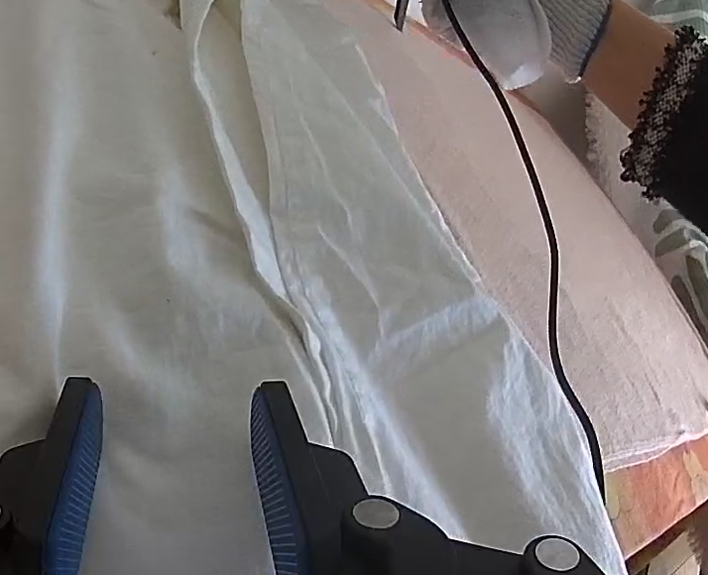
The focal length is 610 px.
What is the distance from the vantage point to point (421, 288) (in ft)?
0.723

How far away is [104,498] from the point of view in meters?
0.112

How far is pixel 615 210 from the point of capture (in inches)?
30.10

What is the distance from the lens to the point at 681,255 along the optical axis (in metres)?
0.804

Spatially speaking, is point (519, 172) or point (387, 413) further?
point (519, 172)

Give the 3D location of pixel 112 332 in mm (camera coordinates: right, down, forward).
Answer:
(-57, 11, 136)

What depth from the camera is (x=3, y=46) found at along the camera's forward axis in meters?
0.168

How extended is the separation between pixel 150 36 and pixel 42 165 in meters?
0.107

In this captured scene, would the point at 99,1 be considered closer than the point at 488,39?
Yes

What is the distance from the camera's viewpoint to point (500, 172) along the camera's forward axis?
47.8cm

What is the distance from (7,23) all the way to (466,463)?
218 millimetres

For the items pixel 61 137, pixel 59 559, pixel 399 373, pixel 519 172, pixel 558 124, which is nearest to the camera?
pixel 59 559

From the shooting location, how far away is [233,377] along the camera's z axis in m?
0.151

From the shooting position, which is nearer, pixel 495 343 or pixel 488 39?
pixel 495 343

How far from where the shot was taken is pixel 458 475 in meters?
0.181

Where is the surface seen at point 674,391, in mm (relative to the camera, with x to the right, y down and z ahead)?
(269, 87, 444)

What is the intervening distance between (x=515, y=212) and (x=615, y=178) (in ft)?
1.822

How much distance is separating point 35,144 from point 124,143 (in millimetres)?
34

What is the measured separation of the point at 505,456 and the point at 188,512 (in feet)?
0.365

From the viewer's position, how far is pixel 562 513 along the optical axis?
0.193 metres

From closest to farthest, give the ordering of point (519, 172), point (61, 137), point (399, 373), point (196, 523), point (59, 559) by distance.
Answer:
point (59, 559), point (196, 523), point (61, 137), point (399, 373), point (519, 172)

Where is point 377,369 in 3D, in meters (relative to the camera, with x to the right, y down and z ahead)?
(0.008, 0.025, 0.189)

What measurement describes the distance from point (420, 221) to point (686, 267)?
72.8 cm
